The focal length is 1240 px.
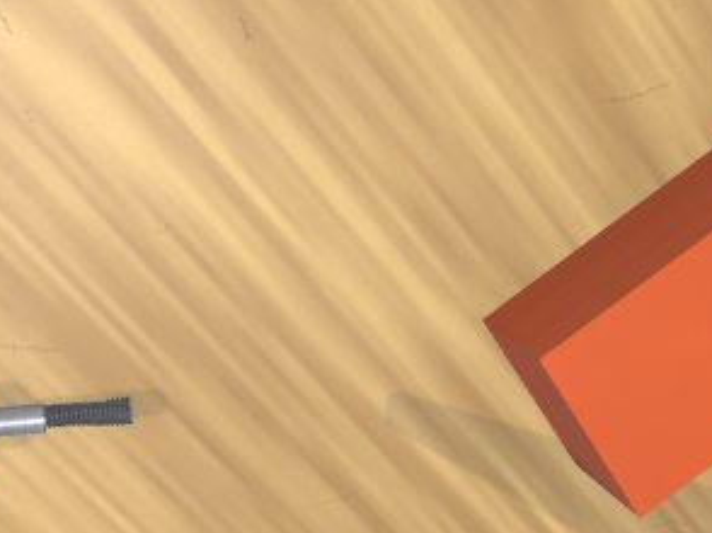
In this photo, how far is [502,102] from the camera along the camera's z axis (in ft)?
0.853

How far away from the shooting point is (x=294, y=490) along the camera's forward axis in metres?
0.266

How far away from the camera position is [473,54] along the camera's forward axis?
256 millimetres

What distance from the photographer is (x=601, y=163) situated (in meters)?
0.269

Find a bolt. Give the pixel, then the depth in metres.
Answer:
(27,420), 0.236 metres

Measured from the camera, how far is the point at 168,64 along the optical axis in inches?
9.40

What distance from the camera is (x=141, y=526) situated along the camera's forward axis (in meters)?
0.258
